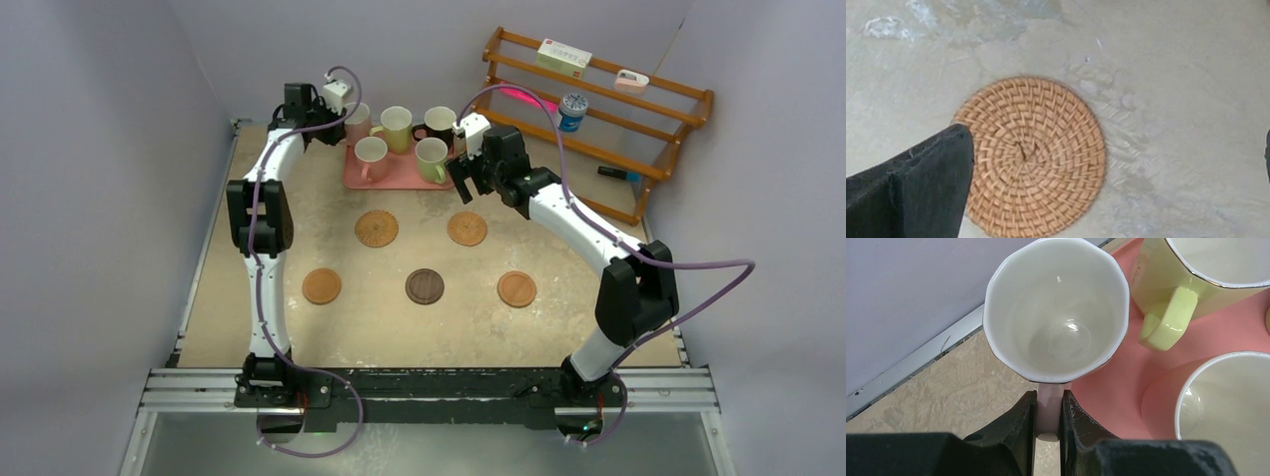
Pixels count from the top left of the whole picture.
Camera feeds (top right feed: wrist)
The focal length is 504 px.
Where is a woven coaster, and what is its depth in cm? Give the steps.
Position in the image: (1031, 155)
Edges: (1022, 76), (1044, 237)
Apparent size = sqrt((1044 - 1022)**2 + (237 - 76)**2) = 162 px
Actual size ~ 9.9 cm
Distance from the camera = focal length * actual size / apparent size = 504 * 9.9 / 162 = 30.8 cm
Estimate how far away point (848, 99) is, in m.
0.29
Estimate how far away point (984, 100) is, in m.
0.30
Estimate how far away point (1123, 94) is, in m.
0.32
